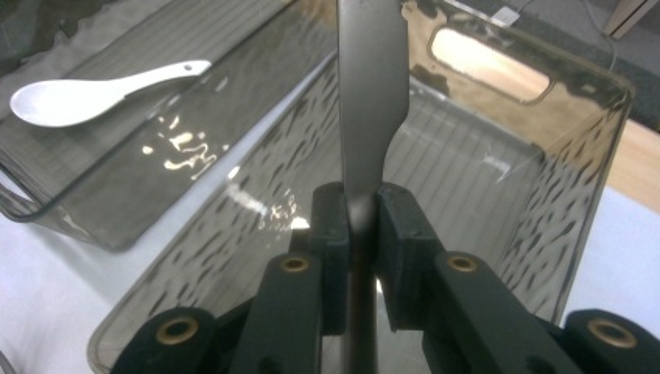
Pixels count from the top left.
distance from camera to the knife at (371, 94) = 9 centimeters
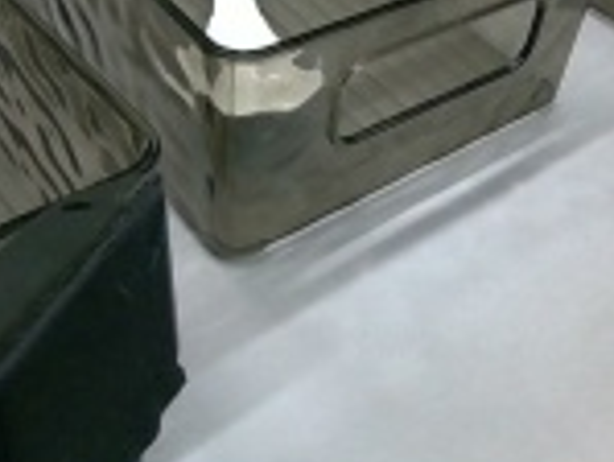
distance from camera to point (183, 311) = 26 centimeters
